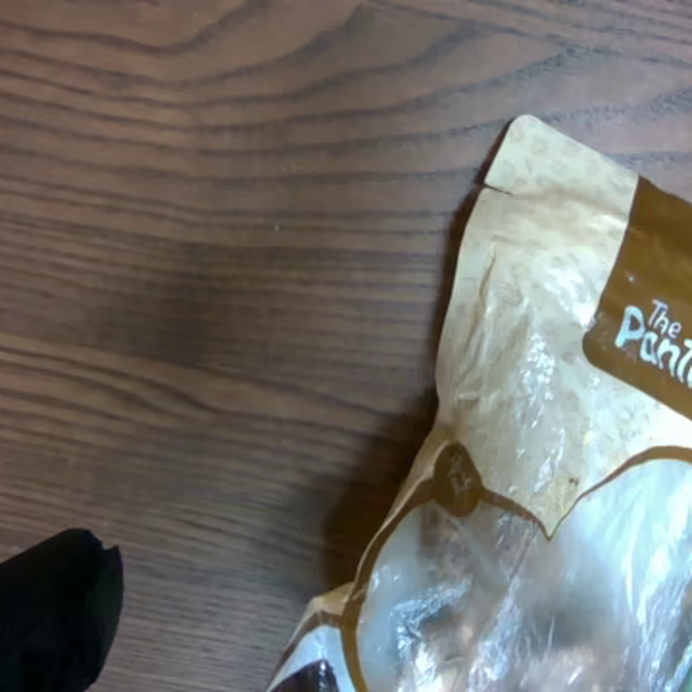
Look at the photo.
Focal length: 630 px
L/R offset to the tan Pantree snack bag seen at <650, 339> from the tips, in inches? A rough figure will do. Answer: right by 3
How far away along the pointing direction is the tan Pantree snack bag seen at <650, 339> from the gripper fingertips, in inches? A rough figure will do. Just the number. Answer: 4
